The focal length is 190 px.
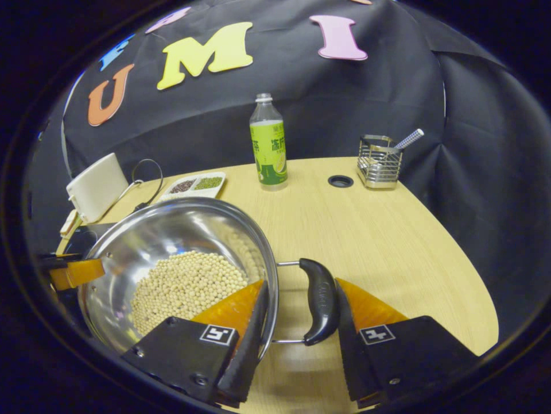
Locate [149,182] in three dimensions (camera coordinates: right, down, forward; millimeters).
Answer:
(-437, -96, 519)

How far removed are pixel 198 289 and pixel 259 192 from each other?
24.7cm

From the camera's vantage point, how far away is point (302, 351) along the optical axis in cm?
12.2

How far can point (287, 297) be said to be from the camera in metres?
0.180

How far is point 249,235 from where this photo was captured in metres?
0.184

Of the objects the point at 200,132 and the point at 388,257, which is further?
the point at 200,132

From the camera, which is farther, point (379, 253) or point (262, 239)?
point (379, 253)

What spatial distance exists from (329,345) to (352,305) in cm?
8.7

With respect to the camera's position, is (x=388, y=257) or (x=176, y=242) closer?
(x=388, y=257)

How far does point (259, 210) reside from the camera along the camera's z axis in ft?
1.075

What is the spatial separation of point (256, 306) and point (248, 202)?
26.9cm

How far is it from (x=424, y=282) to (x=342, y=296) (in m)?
0.147

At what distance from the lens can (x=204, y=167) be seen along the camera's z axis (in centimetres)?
62.5

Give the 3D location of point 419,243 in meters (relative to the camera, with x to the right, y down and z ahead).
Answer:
(0.208, 0.060, 0.203)

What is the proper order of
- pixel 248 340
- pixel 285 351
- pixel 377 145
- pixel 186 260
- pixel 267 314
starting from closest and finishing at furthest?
pixel 248 340, pixel 267 314, pixel 285 351, pixel 186 260, pixel 377 145

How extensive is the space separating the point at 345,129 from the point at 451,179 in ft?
1.597

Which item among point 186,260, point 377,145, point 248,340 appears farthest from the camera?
point 377,145

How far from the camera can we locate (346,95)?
472 millimetres

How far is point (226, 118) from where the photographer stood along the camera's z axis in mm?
527

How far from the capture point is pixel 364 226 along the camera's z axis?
0.840ft

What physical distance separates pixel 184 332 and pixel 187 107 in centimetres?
67.9

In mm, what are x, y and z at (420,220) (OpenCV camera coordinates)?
(244, 25, 241)

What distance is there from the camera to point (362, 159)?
0.367 m
